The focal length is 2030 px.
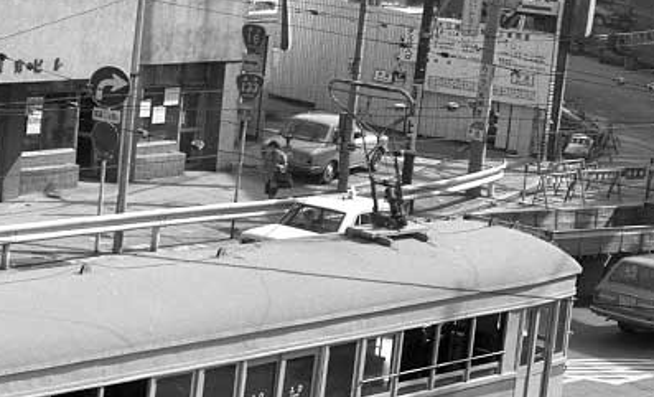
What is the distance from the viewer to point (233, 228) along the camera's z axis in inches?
1359

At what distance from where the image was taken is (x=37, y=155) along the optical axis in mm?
39543

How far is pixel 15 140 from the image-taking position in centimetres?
3867

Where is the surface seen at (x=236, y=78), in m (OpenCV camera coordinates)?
(-1.97, -2.61, 44.26)

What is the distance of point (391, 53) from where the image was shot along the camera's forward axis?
52647 mm

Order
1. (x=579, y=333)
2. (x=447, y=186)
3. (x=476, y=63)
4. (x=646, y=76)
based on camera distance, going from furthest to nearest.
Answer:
1. (x=646, y=76)
2. (x=476, y=63)
3. (x=447, y=186)
4. (x=579, y=333)

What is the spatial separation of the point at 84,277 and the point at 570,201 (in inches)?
1007

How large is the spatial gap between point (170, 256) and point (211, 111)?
24939mm

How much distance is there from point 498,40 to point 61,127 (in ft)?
39.9

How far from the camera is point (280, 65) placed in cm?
5462

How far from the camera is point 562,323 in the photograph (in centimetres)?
2300

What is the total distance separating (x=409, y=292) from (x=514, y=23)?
29.5 metres

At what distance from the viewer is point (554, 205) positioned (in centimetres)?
4146

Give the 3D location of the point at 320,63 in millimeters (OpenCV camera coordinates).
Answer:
(-174, -3563, 53878)

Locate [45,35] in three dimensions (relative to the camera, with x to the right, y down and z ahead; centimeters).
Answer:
(-521, -301, 3772)

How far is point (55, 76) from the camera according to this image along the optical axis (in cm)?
3819

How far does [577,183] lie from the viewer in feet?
146

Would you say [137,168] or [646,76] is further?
[646,76]

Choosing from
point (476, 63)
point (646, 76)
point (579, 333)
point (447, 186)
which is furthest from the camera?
point (646, 76)

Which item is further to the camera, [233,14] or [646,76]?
[646,76]

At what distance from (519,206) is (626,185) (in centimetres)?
538

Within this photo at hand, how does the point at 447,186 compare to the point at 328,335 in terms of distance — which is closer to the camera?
the point at 328,335

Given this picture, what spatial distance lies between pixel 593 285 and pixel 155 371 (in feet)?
59.8
